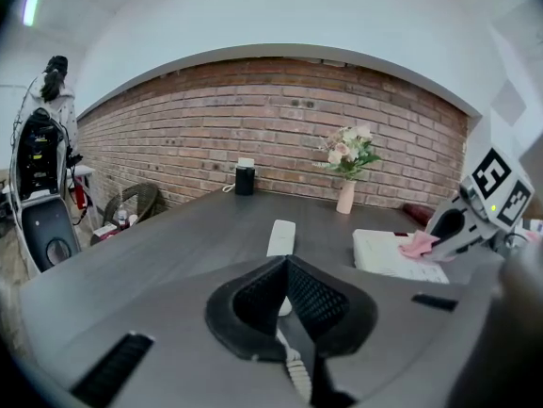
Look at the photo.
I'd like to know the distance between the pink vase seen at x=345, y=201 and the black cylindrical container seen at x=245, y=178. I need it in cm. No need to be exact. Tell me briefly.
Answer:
Roughly 41 cm.
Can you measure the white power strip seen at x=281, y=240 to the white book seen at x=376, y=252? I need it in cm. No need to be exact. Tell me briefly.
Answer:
Straight line: 17 cm.
